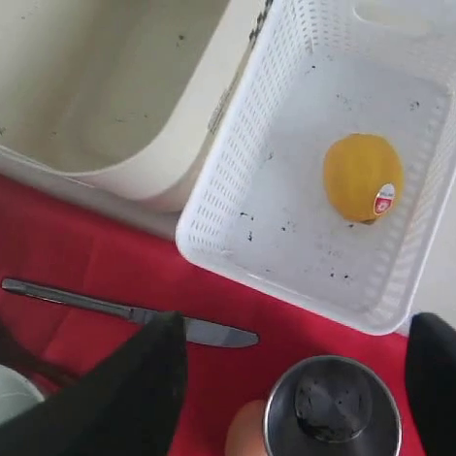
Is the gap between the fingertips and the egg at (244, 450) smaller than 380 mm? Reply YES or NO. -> YES
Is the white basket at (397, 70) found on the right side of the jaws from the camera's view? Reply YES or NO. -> YES
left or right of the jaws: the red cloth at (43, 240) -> left
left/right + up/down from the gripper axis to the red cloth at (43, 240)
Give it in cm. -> left by 19.8 cm, down by 8.3 cm
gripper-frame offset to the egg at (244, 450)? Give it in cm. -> left by 3.1 cm, down by 18.1 cm, forward by 13.8 cm
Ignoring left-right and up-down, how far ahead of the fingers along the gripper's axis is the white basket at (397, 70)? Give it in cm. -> about 30.4 cm
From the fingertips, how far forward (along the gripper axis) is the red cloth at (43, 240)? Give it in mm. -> about 255 mm
